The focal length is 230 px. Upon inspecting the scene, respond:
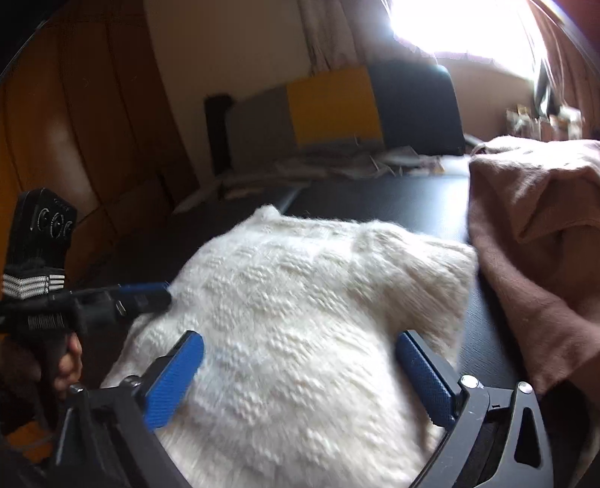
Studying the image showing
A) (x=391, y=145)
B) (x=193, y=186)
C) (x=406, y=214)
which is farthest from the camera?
(x=193, y=186)

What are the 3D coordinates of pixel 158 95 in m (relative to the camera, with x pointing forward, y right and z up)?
(1.090, -0.935, 1.011)

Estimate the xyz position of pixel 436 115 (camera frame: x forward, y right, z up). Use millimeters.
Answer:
(774, 599, 577)

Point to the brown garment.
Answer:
(537,240)

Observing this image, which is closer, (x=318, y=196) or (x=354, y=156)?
(x=318, y=196)

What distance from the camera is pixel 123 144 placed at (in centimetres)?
94.7

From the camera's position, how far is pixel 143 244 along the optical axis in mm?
644

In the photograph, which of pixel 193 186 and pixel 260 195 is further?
pixel 193 186

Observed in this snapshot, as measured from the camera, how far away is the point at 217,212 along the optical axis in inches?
24.76

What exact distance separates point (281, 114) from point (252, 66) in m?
0.423

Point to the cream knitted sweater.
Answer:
(300, 319)

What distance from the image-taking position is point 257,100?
1.075m

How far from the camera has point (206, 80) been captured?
1.117m

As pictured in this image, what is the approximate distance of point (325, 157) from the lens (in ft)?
3.111

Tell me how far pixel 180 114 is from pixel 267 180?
38.70 inches

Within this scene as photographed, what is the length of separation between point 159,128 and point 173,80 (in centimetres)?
37.5

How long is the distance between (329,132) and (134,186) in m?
1.106

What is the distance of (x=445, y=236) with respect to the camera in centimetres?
28.2

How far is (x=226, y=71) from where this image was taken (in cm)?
107.1
